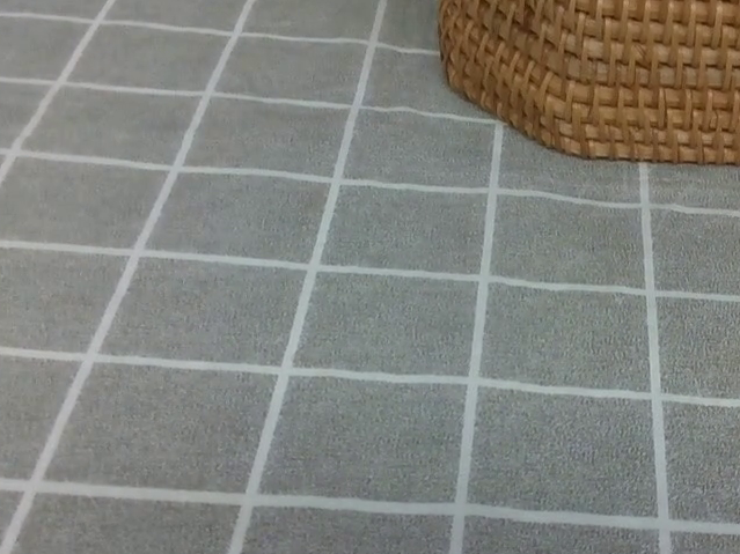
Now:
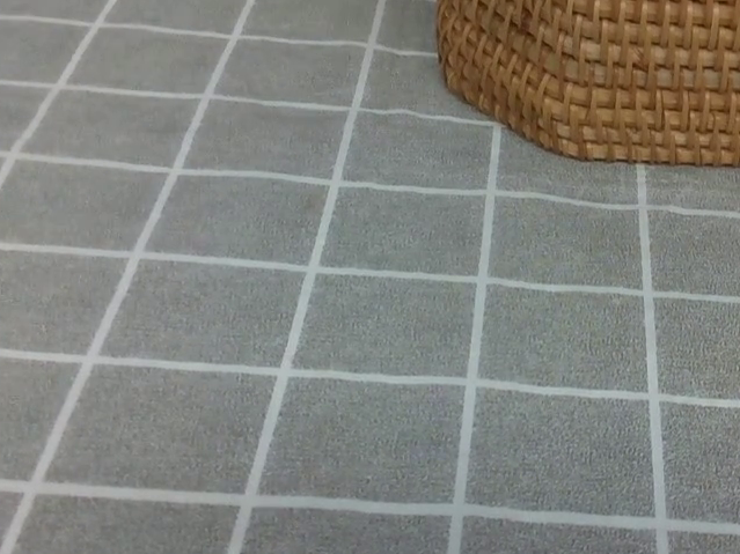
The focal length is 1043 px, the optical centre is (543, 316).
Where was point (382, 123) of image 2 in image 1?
[384, 121]
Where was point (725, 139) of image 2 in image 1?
[728, 137]
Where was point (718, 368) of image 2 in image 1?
[721, 367]
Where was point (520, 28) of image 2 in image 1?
[522, 26]
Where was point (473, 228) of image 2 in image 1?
[475, 226]
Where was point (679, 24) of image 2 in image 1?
[682, 22]
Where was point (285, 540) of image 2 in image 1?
[286, 540]
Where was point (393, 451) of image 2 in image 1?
[394, 450]
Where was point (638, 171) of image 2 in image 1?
[641, 170]
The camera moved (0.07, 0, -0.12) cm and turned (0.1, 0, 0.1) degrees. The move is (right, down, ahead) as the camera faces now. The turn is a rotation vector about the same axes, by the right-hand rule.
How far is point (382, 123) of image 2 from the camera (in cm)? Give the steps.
Same point in image 1: (384, 121)
Lens distortion: small
Without the rotation = (384, 121) rotated by (-0.1, 0, -0.1) degrees = (384, 123)
Disparity in x = 384 − 382 = 2 px, too small to triangulate
Depth by eye ≈ 34.2 cm
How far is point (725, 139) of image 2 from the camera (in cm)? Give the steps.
Same point in image 1: (728, 137)
Lens distortion: small
Without the rotation = (728, 137) rotated by (-0.1, 0, -0.1) degrees = (728, 139)
Disparity in x = 728 − 725 = 3 px, too small to triangulate
Depth by eye ≈ 33.2 cm
